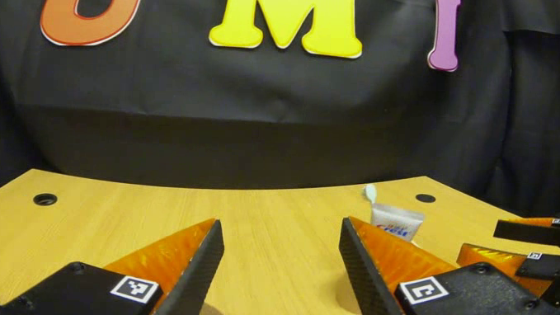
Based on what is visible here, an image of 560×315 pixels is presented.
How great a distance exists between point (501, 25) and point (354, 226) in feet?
3.98

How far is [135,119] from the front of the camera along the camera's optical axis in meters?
0.47

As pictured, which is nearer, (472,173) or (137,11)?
(137,11)

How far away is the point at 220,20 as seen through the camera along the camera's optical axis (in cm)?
46.3

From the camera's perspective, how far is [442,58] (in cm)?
59.7

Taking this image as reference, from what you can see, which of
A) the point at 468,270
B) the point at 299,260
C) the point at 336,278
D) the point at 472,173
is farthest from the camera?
the point at 472,173

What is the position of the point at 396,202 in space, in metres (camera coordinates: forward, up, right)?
(0.553, -0.126, 0.263)

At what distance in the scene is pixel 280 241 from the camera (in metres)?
0.41

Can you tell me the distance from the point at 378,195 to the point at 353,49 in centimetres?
39.9

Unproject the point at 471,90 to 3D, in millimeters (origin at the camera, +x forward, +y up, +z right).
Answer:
(673, 224, 640)

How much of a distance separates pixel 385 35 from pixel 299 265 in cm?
60.4

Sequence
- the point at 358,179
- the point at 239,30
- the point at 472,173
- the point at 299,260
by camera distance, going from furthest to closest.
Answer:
the point at 472,173, the point at 358,179, the point at 239,30, the point at 299,260

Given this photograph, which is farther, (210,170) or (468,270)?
(210,170)

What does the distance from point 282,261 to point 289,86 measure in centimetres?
39.0

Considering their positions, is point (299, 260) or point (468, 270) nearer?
point (468, 270)

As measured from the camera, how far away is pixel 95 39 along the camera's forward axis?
38.7cm

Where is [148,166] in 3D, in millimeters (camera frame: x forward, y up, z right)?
(506, -33, -279)

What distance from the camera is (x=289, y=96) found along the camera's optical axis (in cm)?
54.0

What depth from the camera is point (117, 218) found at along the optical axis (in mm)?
384

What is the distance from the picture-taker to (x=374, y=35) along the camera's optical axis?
0.54m

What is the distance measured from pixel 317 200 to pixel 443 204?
0.30 m

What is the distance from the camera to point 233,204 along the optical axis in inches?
20.34

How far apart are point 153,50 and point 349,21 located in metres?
0.45
